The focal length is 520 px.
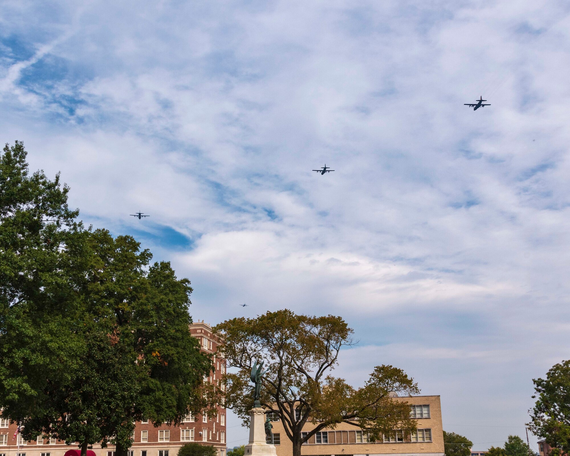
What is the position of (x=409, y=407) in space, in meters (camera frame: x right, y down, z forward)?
(11.47, 16.51, 47.44)

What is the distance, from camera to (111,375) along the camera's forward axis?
1500 inches

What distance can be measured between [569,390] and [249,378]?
40.7 meters

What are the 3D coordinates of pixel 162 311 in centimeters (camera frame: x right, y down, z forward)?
(-1051, 714, 4428)

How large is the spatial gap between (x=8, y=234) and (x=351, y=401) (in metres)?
30.1

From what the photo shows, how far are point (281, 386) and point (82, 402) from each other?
56.4 ft

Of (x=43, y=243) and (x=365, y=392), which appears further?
(x=365, y=392)

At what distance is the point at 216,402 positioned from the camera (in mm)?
48594

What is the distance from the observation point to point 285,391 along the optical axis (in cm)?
4669

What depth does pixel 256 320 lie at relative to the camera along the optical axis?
157ft

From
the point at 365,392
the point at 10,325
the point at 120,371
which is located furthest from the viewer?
the point at 365,392

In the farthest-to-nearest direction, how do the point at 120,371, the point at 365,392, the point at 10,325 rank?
the point at 365,392 → the point at 120,371 → the point at 10,325

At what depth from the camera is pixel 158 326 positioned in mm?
43531

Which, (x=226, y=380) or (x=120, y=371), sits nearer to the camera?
(x=120, y=371)

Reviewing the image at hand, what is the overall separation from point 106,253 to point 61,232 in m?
14.6

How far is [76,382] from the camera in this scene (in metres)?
37.6

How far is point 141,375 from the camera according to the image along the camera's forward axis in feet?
135

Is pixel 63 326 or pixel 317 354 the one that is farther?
pixel 317 354

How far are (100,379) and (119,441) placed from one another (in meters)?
5.03

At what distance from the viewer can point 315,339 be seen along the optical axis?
46.8 metres

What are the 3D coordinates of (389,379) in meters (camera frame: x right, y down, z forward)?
(9.23, 13.40, 45.81)

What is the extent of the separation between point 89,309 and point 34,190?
14.7 meters

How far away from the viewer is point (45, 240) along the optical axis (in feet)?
102
